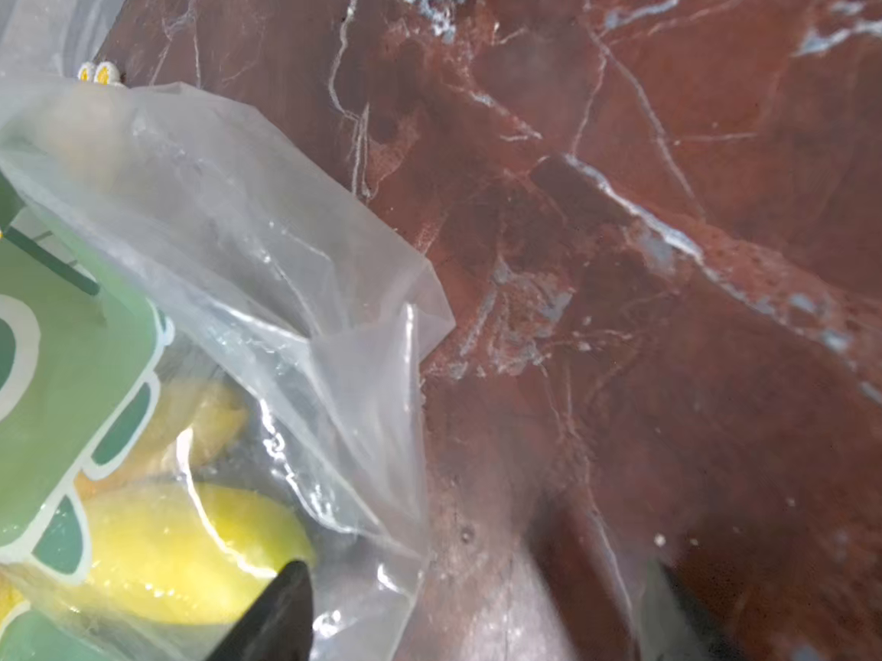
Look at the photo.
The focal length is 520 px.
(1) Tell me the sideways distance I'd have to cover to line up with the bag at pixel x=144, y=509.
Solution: 0.083 metres to the left.
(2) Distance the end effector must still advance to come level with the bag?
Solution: About 0.030 metres.
